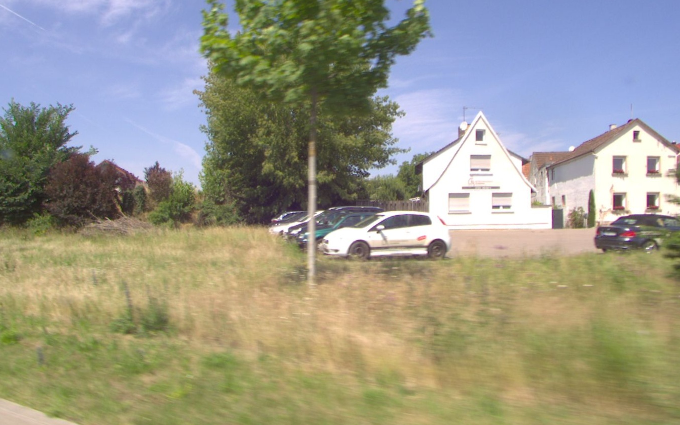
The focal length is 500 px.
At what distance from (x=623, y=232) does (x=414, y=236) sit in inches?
296

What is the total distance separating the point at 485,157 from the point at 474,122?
2.50 m

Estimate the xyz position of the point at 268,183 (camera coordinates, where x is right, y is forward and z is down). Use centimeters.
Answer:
(-490, 3353, -188)

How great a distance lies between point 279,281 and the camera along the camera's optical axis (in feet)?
24.4

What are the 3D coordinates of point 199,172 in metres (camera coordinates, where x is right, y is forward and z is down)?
(-10.64, 37.07, -2.95)

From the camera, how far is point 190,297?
6.35 m

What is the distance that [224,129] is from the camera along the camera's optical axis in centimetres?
2869

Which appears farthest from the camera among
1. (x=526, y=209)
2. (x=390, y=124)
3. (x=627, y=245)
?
(x=526, y=209)

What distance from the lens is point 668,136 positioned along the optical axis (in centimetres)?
3938

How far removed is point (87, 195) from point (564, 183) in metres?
40.1

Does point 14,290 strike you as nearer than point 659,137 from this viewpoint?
Yes

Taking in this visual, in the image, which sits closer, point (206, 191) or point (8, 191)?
point (8, 191)

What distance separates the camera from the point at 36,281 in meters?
8.51

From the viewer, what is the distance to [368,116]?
325 inches

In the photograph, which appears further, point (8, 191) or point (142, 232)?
point (8, 191)

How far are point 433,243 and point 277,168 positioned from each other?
52.5 ft

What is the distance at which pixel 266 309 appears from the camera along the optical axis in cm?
584

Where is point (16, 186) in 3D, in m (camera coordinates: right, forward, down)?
(-19.88, 29.49, -1.56)

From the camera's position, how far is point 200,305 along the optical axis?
6065 millimetres

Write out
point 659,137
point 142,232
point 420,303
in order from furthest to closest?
point 659,137
point 142,232
point 420,303

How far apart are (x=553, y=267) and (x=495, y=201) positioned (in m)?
29.4

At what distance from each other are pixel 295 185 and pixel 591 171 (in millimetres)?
23815

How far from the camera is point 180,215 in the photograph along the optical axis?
33374 millimetres
